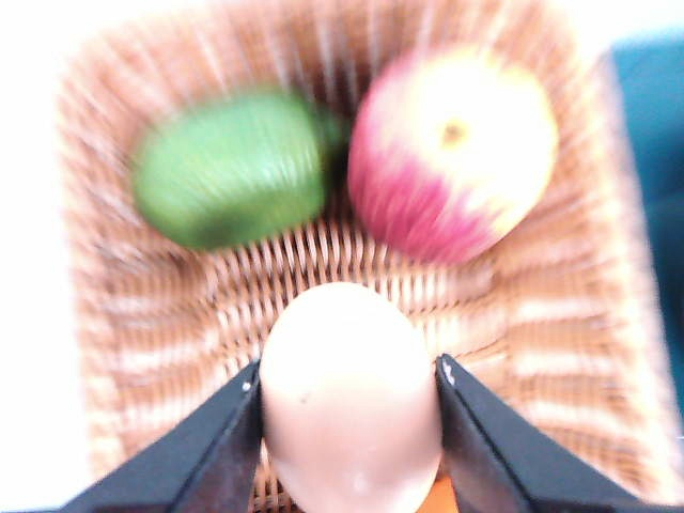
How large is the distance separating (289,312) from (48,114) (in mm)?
128

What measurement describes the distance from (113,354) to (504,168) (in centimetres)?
14.7

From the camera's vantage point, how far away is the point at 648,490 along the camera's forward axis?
165 mm

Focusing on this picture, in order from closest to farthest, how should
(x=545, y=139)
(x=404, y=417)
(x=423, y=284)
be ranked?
1. (x=404, y=417)
2. (x=545, y=139)
3. (x=423, y=284)

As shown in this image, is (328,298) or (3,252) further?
(3,252)

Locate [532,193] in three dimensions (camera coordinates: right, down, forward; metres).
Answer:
(0.060, -0.021, 0.166)

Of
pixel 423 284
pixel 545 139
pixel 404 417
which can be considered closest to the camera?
pixel 404 417

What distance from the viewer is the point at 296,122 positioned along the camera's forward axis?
7.03 inches

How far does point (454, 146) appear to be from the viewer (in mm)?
156

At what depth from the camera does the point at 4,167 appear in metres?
0.24

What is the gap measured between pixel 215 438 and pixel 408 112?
11.4 centimetres

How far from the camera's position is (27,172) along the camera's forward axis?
0.781 ft

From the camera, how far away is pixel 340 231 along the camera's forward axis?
225 millimetres

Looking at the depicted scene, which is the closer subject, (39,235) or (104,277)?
(104,277)

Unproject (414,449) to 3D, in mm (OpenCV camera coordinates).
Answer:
(13, 42, 106)

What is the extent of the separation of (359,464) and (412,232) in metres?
0.09

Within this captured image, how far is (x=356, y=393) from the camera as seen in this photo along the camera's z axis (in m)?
0.10

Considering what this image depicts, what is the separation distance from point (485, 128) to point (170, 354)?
14.5 centimetres

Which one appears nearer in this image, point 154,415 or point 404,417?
point 404,417

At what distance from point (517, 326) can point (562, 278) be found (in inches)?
1.33

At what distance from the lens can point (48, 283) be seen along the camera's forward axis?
0.763 ft

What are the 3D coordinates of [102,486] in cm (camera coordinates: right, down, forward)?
(-3.8, 3.4, 7.3)

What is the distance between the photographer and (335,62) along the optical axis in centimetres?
20.0
